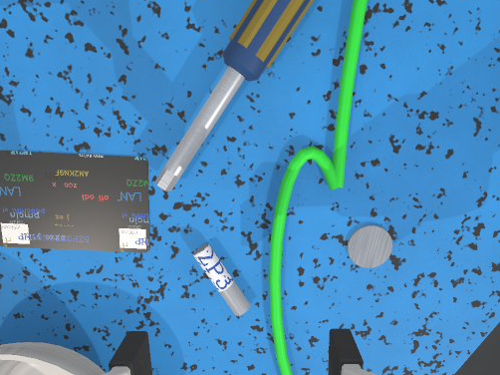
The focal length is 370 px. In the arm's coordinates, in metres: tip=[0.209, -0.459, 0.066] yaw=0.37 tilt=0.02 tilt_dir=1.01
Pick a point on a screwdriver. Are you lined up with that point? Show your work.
Screwdriver: pixel (258, 39)
Spot straight below the gripper: (244, 277)
Offset right in the picture ≈ 0.011 m
Offset up in the picture ≈ 0.123 m
Picture right, in the arm's axes = (cos(yaw), sin(yaw)) = (cos(0.37), sin(0.37)) = (0.932, 0.362)
Picture up, in the arm's axes = (-sin(yaw), cos(yaw)) = (-0.362, 0.932)
Move = offset right * picture right + offset up * picture up = 0.011 * (0.932, 0.362) + 0.123 * (-0.362, 0.932) = (-0.034, 0.119) m
Goal = tip + move = (0.209, -0.459) + (-0.034, 0.119) = (0.175, -0.340) m
Length of the move = sqrt((-0.034)^2 + 0.119^2) = 0.124 m
Lined up (within 0.02 m)? 0.124 >= 0.02, so no
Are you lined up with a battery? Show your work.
Battery: pixel (221, 279)
Spot straight below the gripper: (244, 277)
Offset right in the picture ≈ -0.012 m
Offset up in the picture ≈ 0.003 m
Picture right, in the arm's axes = (cos(yaw), sin(yaw)) = (cos(0.37), sin(0.37)) = (0.932, 0.362)
Picture up, in the arm's axes = (-sin(yaw), cos(yaw)) = (-0.362, 0.932)
Move = offset right * picture right + offset up * picture up = -0.012 * (0.932, 0.362) + 0.003 * (-0.362, 0.932) = (-0.012, -0.002) m
Goal = tip + move = (0.209, -0.459) + (-0.012, -0.002) = (0.197, -0.461) m
Length of the move = sqrt((-0.012)^2 + (-0.002)^2) = 0.012 m
Lined up (within 0.02 m)? 0.012 < 0.02, so yes
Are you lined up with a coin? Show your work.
Coin: pixel (370, 246)
Spot straight below the gripper: (244, 277)
Offset right in the picture ≈ 0.072 m
Offset up in the picture ≈ 0.018 m
Picture right, in the arm's axes = (cos(yaw), sin(yaw)) = (cos(0.37), sin(0.37)) = (0.932, 0.362)
Picture up, in the arm's axes = (-sin(yaw), cos(yaw)) = (-0.362, 0.932)
Move = offset right * picture right + offset up * picture up = 0.072 * (0.932, 0.362) + 0.018 * (-0.362, 0.932) = (0.061, 0.043) m
Goal = tip + move = (0.209, -0.459) + (0.061, 0.043) = (0.270, -0.416) m
Length of the move = sqrt(0.061^2 + 0.043^2) = 0.075 m
Lined up (within 0.02 m)? 0.075 >= 0.02, so no
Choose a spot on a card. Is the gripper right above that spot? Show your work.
Card: pixel (69, 200)
Spot straight below the gripper: (244, 277)
Offset right in the picture ≈ -0.094 m
Offset up in the picture ≈ 0.048 m
Picture right, in the arm's axes = (cos(yaw), sin(yaw)) = (cos(0.37), sin(0.37)) = (0.932, 0.362)
Picture up, in the arm's axes = (-sin(yaw), cos(yaw)) = (-0.362, 0.932)
Move = offset right * picture right + offset up * picture up = -0.094 * (0.932, 0.362) + 0.048 * (-0.362, 0.932) = (-0.105, 0.011) m
Goal = tip + move = (0.209, -0.459) + (-0.105, 0.011) = (0.104, -0.448) m
Length of the move = sqrt((-0.105)^2 + 0.011^2) = 0.106 m
Lined up (within 0.02 m)? 0.106 >= 0.02, so no
